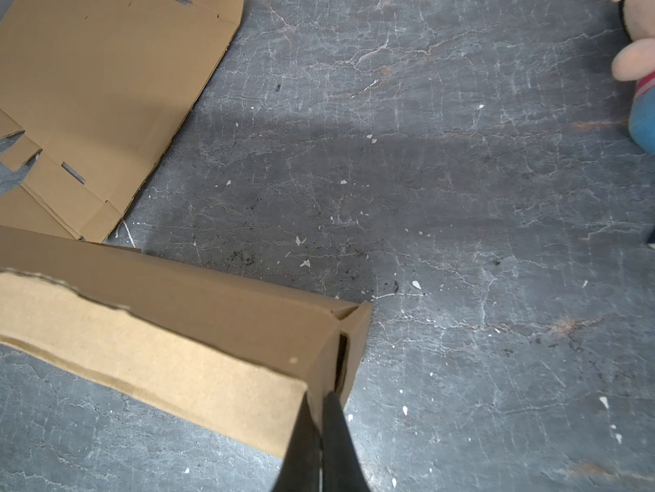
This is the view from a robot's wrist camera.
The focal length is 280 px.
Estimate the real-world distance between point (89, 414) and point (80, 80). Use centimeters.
about 43.7 cm
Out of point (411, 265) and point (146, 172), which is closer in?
point (411, 265)
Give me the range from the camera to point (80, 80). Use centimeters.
about 40.7 cm
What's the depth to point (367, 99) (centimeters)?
about 30.2 cm
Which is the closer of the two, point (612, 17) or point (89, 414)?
point (612, 17)
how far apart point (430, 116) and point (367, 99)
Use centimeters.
about 6.9 cm
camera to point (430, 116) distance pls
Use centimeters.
about 28.5 cm
